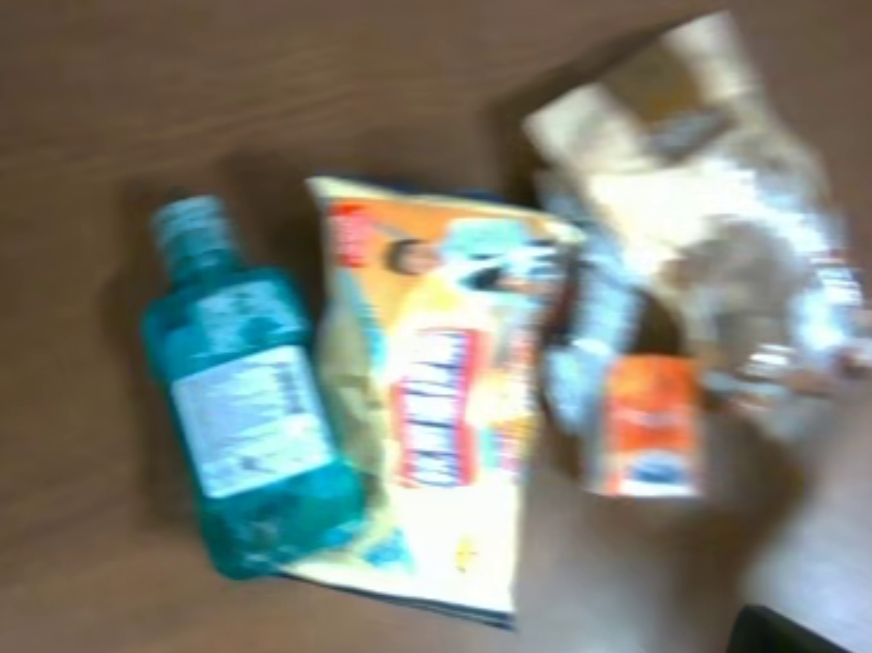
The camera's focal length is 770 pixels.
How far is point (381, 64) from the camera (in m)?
0.41
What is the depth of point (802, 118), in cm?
46.9
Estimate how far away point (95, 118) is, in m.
0.37
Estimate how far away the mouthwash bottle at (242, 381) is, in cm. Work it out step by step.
Real span ≈ 17.4 cm
Opposite edges: (187, 197), (296, 557)
Apparent span = sqrt((296 - 187)^2 + (557 - 197)^2) = 376 px
Distance from the camera = focal length * real span / apparent span = 770 * 17.4 / 376 = 35.6 cm
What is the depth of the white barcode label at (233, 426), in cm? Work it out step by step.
Real span ≈ 6.2 cm
Opposite edges: (188, 440), (318, 402)
Apparent span = sqrt((318 - 188)^2 + (440 - 402)^2) = 135 px
Distance from the camera = focal length * real span / apparent span = 770 * 6.2 / 135 = 35.4 cm
